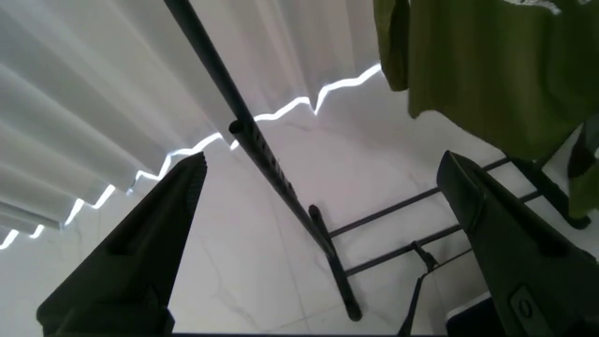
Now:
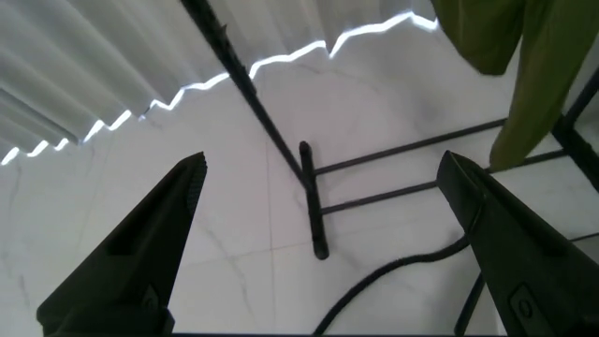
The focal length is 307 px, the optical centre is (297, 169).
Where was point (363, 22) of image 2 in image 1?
[340, 77]
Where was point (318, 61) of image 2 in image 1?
[303, 118]
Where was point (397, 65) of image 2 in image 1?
[380, 117]
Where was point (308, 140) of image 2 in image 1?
[316, 203]
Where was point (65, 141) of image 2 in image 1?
[42, 228]
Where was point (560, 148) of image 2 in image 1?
[535, 189]
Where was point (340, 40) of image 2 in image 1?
[321, 95]
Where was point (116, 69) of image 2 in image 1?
[100, 150]
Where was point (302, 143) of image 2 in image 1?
[311, 207]
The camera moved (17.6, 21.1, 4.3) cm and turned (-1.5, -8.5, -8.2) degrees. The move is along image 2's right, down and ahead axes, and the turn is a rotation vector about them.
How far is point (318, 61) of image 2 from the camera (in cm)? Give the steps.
Same point in image 1: (303, 118)
Lens distortion: small
Corrected for the turn = (303, 118) rotated by (1.5, 8.5, 8.2) degrees = (357, 114)
Shift in y = 114 − 61 = 53 px
Pixels from centre = 114 − 169 = -55 px
Depth = (focal length × move down − pixels from centre × move ahead) / shift = (307 × 21.1 − (-55) × 4.3) / 53 = (6477.7 − (-236.5)) / 53 = 6714.2 / 53 = 126.7 cm
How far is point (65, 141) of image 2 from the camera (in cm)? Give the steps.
Same point in image 1: (42, 228)
Lens distortion: small
Corrected for the turn = (42, 228) rotated by (1.5, 8.5, 8.2) degrees = (107, 184)
Shift in y = 184 − 141 = 43 px
Pixels from centre = 184 − 169 = 15 px
Depth = (focal length × move down − pixels from centre × move ahead) / shift = (307 × 21.1 − 15 × 4.3) / 43 = (6477.7 − 64.5) / 43 = 6413.2 / 43 = 149.1 cm
